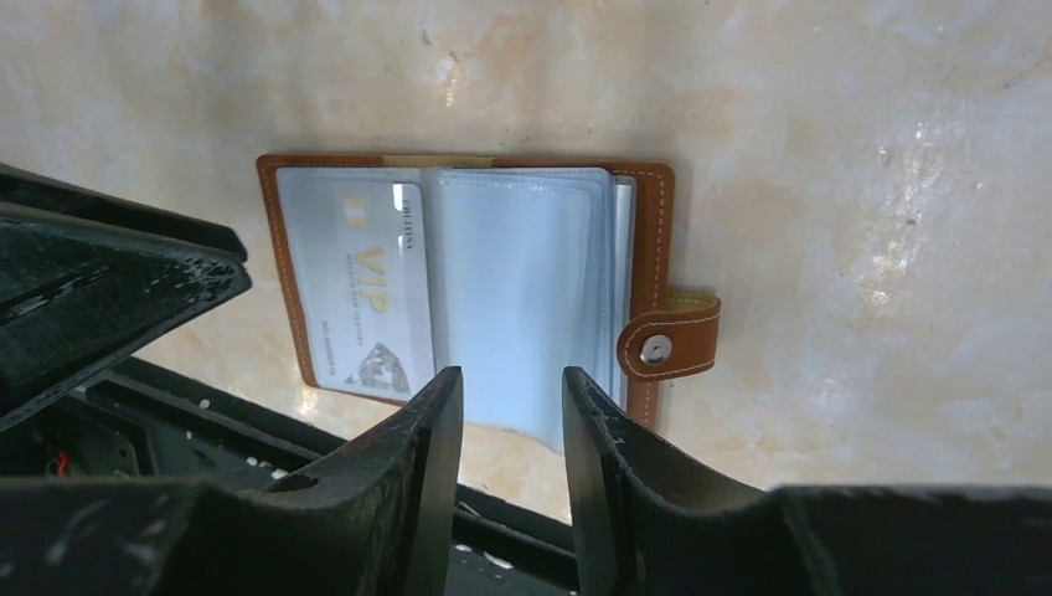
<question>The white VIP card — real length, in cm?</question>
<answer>9.3 centimetres</answer>
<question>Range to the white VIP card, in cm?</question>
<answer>20.0 centimetres</answer>
